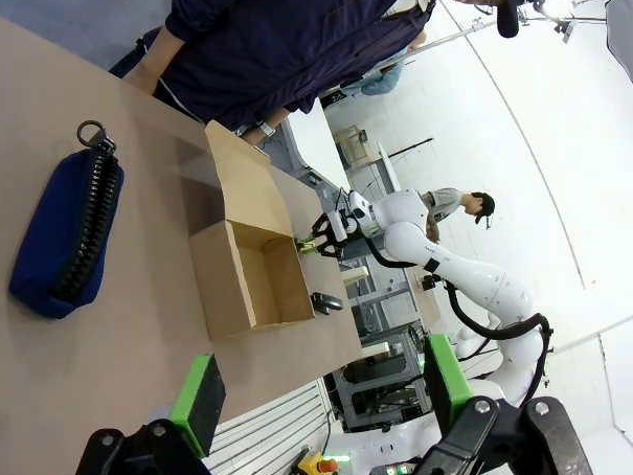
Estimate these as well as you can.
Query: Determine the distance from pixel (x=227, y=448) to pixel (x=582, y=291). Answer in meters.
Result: 3.856 meters
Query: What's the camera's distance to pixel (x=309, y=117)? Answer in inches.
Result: 62.6 inches
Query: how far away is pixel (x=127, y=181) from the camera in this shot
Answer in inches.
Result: 21.1 inches
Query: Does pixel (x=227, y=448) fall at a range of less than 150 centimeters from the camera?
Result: Yes
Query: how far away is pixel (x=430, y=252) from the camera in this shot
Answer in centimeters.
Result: 89.2 centimeters
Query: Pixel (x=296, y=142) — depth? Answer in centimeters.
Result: 131.5 centimeters
